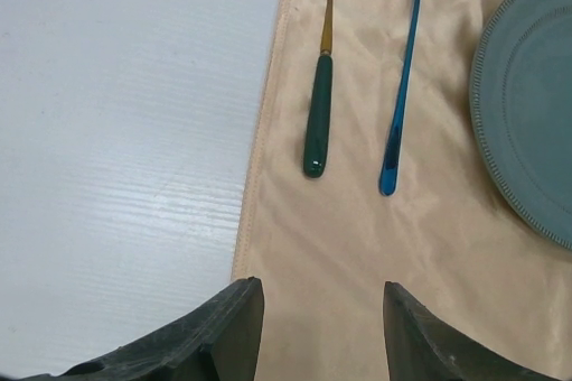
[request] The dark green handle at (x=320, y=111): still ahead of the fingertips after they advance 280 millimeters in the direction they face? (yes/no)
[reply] No
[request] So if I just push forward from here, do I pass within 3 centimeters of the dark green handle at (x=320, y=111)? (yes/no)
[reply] No
